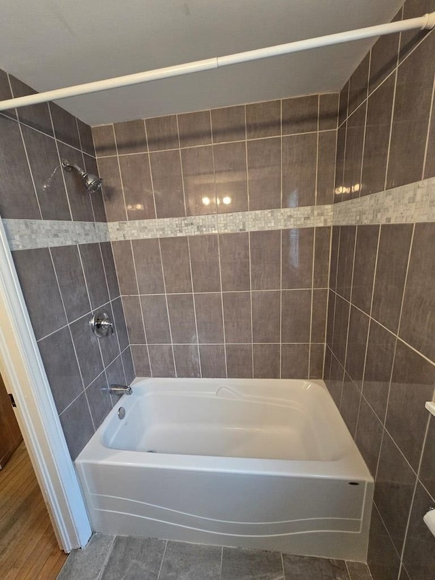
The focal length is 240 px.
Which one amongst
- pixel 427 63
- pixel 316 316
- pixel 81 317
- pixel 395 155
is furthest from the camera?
pixel 316 316

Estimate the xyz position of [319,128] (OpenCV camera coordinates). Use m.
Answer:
(0.58, -0.91, 1.37)

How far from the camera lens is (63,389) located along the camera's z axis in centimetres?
117

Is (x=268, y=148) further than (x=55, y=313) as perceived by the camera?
Yes

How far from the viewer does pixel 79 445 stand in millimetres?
1262

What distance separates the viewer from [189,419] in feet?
6.02

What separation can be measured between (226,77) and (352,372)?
5.06 feet

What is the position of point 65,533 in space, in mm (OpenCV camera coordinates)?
(-755, 1210, 1211)

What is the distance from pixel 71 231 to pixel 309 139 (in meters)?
1.42

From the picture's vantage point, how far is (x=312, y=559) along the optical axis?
1157 mm

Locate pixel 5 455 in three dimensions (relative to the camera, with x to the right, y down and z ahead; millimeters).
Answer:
(-1510, 1179, 1731)

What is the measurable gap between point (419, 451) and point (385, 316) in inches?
16.9

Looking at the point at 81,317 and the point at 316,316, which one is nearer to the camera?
the point at 81,317

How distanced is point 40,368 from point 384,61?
181 cm

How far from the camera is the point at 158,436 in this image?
1.76m

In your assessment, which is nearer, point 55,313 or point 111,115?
point 55,313

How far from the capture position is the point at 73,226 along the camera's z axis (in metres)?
1.32

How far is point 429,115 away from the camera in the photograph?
686mm

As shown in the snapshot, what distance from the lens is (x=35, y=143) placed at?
110 cm

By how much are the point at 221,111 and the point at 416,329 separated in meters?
1.46

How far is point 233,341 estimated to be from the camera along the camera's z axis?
1743mm

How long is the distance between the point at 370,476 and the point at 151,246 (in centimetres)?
166

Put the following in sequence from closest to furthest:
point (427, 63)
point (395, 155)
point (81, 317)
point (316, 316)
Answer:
1. point (427, 63)
2. point (395, 155)
3. point (81, 317)
4. point (316, 316)
